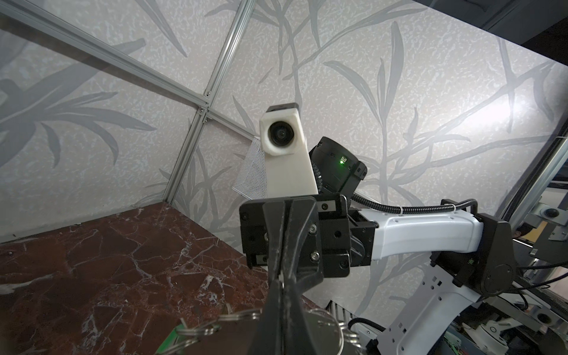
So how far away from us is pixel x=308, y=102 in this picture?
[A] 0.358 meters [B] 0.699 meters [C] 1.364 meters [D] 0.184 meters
[B] 0.699 meters

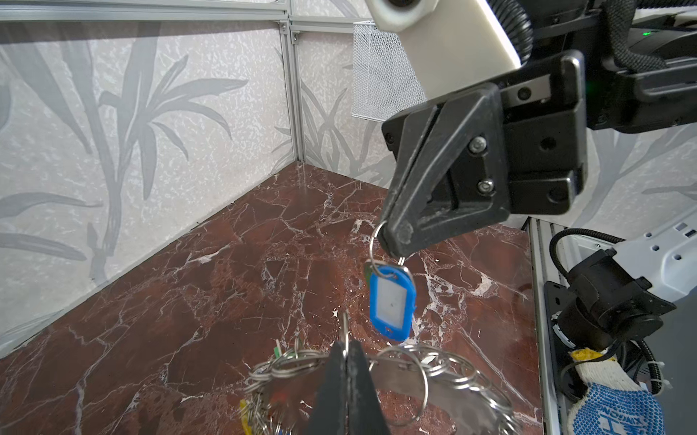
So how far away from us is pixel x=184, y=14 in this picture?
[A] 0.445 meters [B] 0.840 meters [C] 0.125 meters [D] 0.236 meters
[A] 0.445 meters

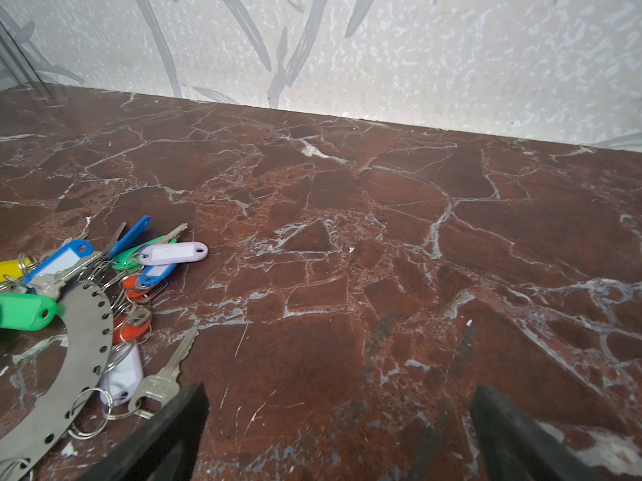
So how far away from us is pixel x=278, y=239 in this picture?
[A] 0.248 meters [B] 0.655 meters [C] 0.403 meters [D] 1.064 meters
[A] 0.248 meters

